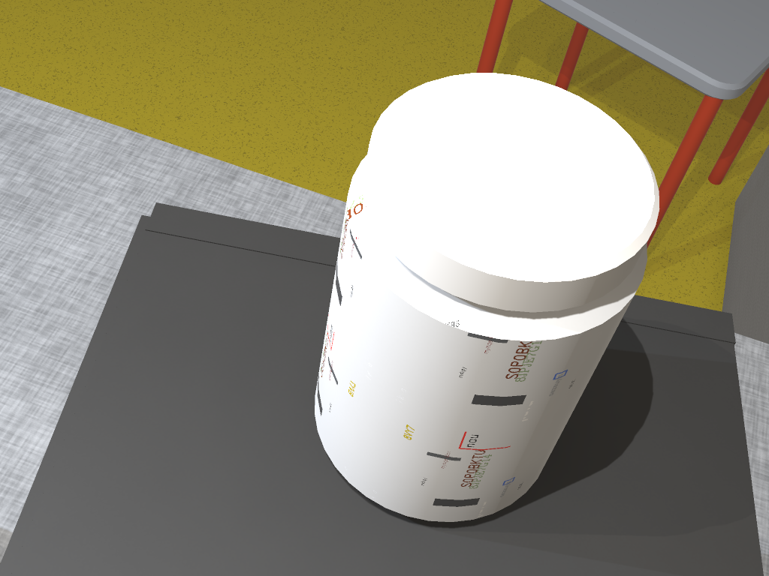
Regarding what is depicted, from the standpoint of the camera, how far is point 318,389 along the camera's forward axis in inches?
12.53

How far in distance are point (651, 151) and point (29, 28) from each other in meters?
1.294

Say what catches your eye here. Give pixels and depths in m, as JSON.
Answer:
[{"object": "jar", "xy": [477, 289], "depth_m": 0.230}]

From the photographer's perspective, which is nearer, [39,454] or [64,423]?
[64,423]

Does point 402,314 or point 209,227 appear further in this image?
point 209,227

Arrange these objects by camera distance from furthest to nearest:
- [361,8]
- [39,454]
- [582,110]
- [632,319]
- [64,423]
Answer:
1. [361,8]
2. [39,454]
3. [632,319]
4. [64,423]
5. [582,110]

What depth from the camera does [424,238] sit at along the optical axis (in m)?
0.228

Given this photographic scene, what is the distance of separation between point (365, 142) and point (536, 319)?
1748mm

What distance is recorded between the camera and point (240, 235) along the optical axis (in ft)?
1.243

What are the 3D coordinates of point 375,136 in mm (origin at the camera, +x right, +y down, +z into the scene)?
(-2, -38, 247)

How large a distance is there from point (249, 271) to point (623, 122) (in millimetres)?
1863

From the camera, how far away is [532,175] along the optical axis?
24.5 centimetres

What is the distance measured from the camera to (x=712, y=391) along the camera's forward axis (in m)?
0.364

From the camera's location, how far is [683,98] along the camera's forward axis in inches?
86.53

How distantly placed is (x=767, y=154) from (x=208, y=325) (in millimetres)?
1724

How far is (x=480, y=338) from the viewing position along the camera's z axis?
0.779ft

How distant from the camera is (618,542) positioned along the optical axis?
319 mm

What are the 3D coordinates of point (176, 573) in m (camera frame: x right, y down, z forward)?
(-0.061, 0.083, 0.292)
